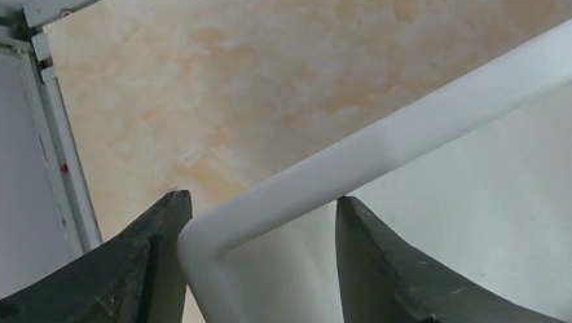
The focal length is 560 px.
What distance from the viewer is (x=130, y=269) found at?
92 mm

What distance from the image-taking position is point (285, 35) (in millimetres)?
379

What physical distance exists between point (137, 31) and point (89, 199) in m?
0.135

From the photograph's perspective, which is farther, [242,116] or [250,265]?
[242,116]

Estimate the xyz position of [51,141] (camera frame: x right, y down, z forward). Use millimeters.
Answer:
(-207, -18, 480)

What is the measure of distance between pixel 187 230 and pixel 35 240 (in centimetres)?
36.2

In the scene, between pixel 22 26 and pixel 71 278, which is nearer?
pixel 71 278

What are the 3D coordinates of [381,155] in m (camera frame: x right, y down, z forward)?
(0.022, -0.001, 0.129)

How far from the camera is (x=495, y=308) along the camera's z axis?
3.13 inches

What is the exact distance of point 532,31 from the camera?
342 mm

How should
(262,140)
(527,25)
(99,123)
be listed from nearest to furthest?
1. (527,25)
2. (262,140)
3. (99,123)

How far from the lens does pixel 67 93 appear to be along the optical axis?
0.422 meters

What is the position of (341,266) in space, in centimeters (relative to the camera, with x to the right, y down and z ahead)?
(1.3, 2.6, 14.1)

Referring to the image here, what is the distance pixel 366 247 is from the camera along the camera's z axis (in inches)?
4.26

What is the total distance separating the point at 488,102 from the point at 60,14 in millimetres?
400

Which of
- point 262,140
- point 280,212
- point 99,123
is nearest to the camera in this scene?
point 280,212

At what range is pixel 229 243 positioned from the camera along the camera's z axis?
132mm

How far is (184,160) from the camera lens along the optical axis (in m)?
0.400

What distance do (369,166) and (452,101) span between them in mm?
24

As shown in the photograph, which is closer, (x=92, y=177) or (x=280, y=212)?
(x=280, y=212)

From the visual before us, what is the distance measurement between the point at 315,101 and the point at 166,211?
0.852 feet

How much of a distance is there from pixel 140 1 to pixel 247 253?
0.314 m

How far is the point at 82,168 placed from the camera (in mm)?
421
